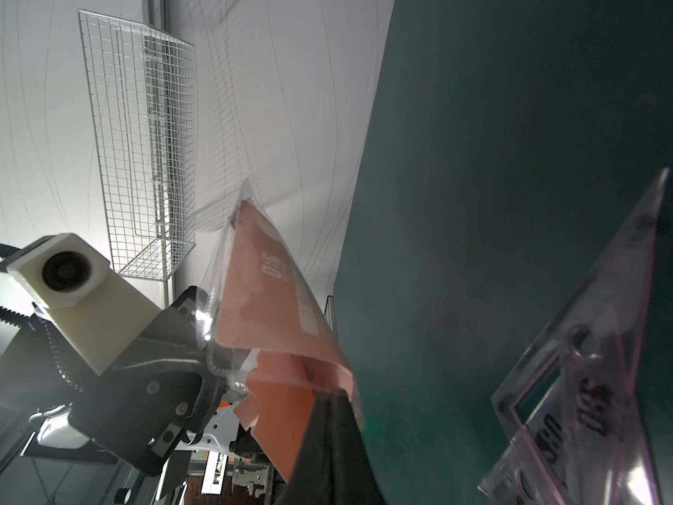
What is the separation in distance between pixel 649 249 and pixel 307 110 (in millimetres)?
511

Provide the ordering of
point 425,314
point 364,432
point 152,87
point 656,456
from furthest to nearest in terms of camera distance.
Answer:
point 152,87
point 364,432
point 425,314
point 656,456

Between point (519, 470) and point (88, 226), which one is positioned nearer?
point (519, 470)

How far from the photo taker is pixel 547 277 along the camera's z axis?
0.131 meters

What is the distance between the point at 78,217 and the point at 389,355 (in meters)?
0.676

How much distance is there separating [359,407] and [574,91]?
0.335 metres

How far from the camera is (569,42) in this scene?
13.7cm

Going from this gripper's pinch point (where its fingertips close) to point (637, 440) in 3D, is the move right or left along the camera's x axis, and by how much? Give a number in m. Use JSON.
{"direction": "right", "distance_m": 0.094}

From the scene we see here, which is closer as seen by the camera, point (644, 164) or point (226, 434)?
point (644, 164)

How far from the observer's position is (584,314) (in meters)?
0.114

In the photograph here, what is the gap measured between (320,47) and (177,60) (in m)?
0.246

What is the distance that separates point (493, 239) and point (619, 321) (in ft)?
0.229

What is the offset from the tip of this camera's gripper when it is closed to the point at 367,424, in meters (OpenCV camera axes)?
(0.034, 0.129, 0.225)

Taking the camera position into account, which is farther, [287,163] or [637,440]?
[287,163]

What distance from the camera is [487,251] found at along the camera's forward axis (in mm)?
169

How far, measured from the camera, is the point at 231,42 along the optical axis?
0.469 m

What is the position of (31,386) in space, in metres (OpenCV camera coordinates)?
(-0.191, 0.078, 0.166)

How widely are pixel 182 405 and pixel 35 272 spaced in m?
0.099

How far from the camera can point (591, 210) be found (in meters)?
0.117

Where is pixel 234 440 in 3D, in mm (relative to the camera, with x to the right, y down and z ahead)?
(-143, 246, 391)

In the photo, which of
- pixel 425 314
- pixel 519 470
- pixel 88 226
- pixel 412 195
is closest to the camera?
pixel 519 470

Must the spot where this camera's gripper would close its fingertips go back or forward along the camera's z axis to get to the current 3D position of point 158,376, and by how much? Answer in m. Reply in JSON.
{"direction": "forward", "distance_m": 0.062}

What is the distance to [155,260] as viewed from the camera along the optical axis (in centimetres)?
58.7

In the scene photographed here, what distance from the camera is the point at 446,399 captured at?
0.618ft

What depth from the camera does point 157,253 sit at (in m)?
0.583

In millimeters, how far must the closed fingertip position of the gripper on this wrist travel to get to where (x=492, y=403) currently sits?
100

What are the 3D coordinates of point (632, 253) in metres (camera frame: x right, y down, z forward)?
(0.100, 0.000, 0.102)
